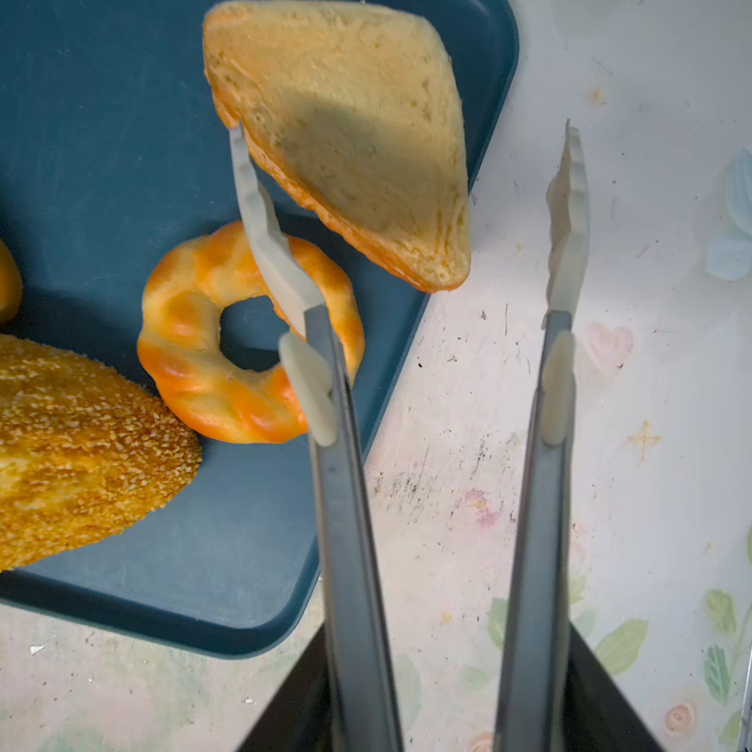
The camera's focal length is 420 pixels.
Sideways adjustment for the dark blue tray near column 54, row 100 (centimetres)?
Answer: Maybe 18.2 cm to the left.
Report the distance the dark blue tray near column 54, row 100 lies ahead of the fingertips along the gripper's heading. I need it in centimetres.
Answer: Approximately 18.2 cm.
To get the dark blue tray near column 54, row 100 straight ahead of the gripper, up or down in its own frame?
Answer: The gripper should go up.
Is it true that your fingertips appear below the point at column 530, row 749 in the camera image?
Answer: No.
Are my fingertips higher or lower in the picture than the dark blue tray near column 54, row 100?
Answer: In the picture, the fingertips appear lower than the dark blue tray near column 54, row 100.
